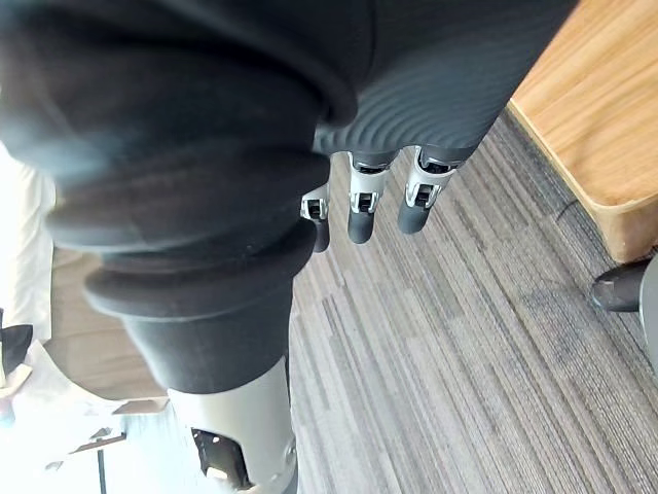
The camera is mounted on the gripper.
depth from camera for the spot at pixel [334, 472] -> ~35.1 inches.
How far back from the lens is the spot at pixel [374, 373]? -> ~31.2 inches.
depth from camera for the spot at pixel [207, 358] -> ~2.7 inches.
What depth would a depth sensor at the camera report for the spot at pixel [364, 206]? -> ~6.7 inches.
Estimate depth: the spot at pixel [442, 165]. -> ~4.9 inches.
